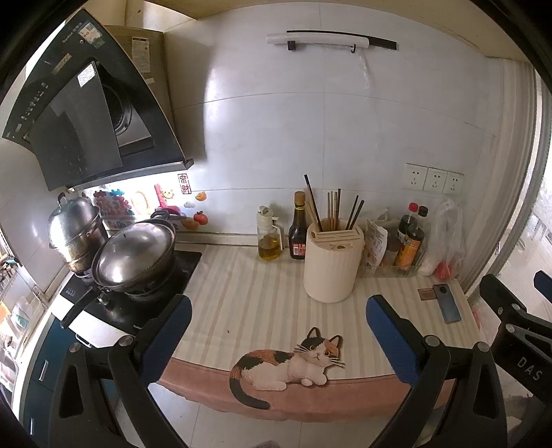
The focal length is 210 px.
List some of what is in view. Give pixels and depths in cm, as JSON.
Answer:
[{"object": "chopsticks", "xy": [333, 210], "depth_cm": 52.3}, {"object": "bench", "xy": [242, 293], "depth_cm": 58.6}]

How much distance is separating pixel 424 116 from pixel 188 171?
0.72 metres

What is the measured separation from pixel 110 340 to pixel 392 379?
0.77 metres

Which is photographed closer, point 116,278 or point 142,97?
point 142,97

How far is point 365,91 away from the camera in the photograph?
1.330 feet

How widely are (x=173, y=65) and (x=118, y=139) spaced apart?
0.26 meters

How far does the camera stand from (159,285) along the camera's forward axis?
0.56 meters

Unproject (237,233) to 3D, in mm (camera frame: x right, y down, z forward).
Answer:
(-141, -2, 745)

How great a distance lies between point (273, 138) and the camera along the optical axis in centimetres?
52.3

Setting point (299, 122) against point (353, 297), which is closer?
point (299, 122)

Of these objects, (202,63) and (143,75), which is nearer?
(143,75)

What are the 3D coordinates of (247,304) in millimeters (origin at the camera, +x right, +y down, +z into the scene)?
(-79, 196, 554)

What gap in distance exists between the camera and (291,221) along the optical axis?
2.249 feet

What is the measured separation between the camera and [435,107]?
0.38m

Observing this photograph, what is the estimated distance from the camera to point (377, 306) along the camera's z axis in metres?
0.10

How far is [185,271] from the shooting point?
0.66 m

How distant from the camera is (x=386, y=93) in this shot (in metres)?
0.40

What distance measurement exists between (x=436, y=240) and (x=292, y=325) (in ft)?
1.55
